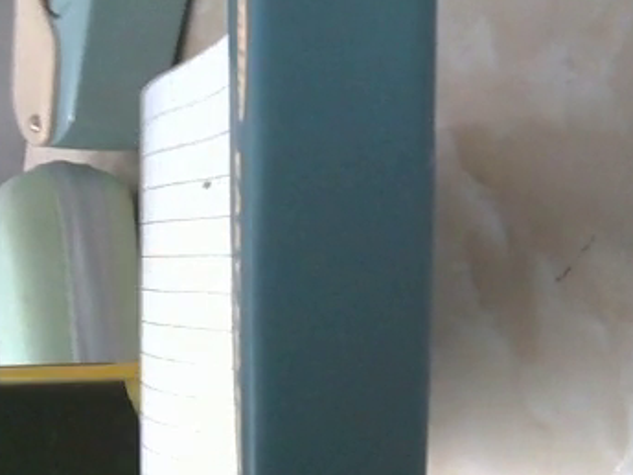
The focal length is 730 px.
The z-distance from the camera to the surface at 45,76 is 10 inches.
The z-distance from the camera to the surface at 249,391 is 2 inches.
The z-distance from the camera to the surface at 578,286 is 5 inches.
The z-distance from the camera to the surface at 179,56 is 10 inches.
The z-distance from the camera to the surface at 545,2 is 5 inches.
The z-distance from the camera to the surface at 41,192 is 10 inches.
